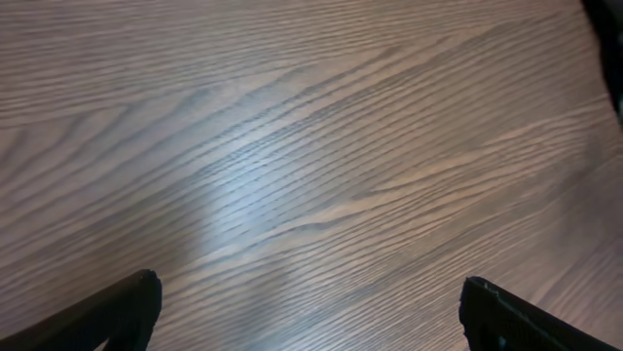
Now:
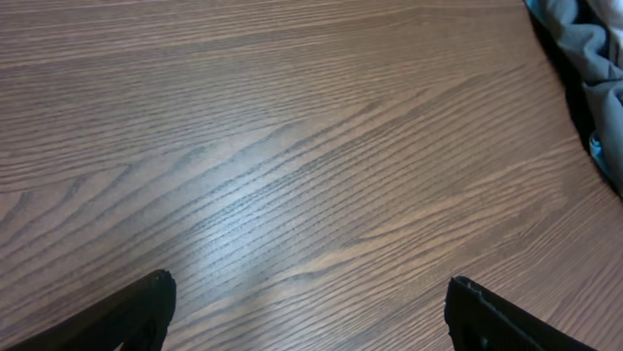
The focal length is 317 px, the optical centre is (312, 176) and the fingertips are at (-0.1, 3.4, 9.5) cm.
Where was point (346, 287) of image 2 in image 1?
[355, 239]
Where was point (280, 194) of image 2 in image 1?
[289, 142]
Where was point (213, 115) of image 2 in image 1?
[219, 55]
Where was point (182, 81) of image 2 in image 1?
[186, 16]
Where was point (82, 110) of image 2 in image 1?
[77, 44]
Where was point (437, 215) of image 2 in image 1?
[452, 171]
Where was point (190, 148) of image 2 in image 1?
[194, 90]
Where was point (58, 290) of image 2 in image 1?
[63, 229]
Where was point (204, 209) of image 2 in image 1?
[209, 154]
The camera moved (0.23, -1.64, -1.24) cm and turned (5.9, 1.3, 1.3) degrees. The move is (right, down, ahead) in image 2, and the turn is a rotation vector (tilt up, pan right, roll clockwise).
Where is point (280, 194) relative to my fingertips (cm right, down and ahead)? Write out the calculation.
Match in image 1: (289, 142)
Lens distortion: small
Without the rotation = (289, 142) rotated by (-5.9, -1.3, -1.3) degrees = (282, 175)
Parallax in y = 175 − 194 = -19 px
Pixels from centre = 175 − 176 = -1 px
Depth = (focal length × move down − pixels from centre × move ahead) / parallax = (317 × (-1.64) − (-1) × (-1.24)) / (-19) = (-519.88 − 1.24) / (-19) = -521.12 / (-19) = 27.4 cm
Right of the camera = (x − centre x) × depth / focal length = (280 − 312) × 27.4 / 317 = -2.8 cm
Down from the camera = (y − centre y) × depth / focal length = (194 − 176) × 27.4 / 317 = 1.6 cm
From the fingertips = (right, down, depth) − fingertips = (-2.8, 1.6, 27.4) − (-0.1, 3.4, 9.5) = (-2.7, -1.8, 17.9) cm
Between the fingers? no
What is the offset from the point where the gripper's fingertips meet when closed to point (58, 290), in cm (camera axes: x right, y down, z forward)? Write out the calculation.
Match in image 1: (63, 229)
Lens distortion: small
Without the rotation = (63, 229) rotated by (-5.9, -1.3, -1.3) degrees = (47, 271)
Parallax in y = 271 − 290 = -19 px
Pixels from centre = 271 − 176 = 95 px
Depth = (focal length × move down − pixels from centre × move ahead) / parallax = (317 × (-1.64) − 95 × (-1.24)) / (-19) = (-519.88 − (-117.8)) / (-19) = -402.08 / (-19) = 21.2 cm
Right of the camera ≈ -17.2 cm
Down from the camera ≈ 7.7 cm
From the fingertips = (right, down, depth) − fingertips = (-17.2, 7.7, 21.2) − (-0.1, 3.4, 9.5) = (-17.1, 4.3, 11.7) cm
Between the fingers? no
